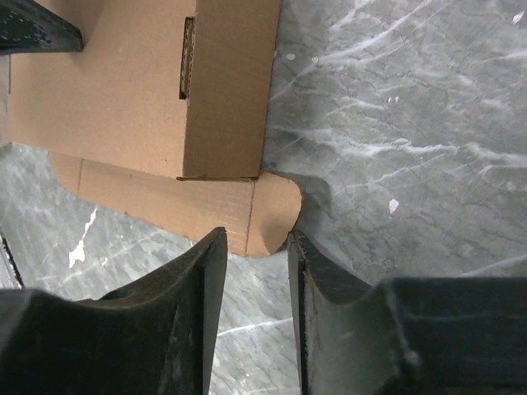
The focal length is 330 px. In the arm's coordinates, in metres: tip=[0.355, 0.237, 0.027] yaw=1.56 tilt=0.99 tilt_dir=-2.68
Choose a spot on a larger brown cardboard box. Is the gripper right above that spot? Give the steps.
Larger brown cardboard box: at (163, 94)
Spot straight below the gripper: (279, 228)
Gap right in the picture ≈ -0.022 m
Gap up in the picture ≈ 0.058 m
Picture right, in the arm's axes = (cos(yaw), sin(yaw)) = (cos(1.56), sin(1.56)) = (0.011, 1.000)
Picture up, in the arm's axes = (-sin(yaw), cos(yaw)) = (-1.000, 0.011)
Move = gap right · picture right + gap up · picture up = -0.022 · (0.011, 1.000) + 0.058 · (-1.000, 0.011) = (-0.058, -0.021) m
Goal = tip + move = (0.355, 0.237) + (-0.058, -0.021) = (0.297, 0.216) m
Distance to move = √((-0.058)² + (-0.021)²) = 0.062 m
Lined up (within 0.02 m)? 0.062 ≥ 0.02, so no
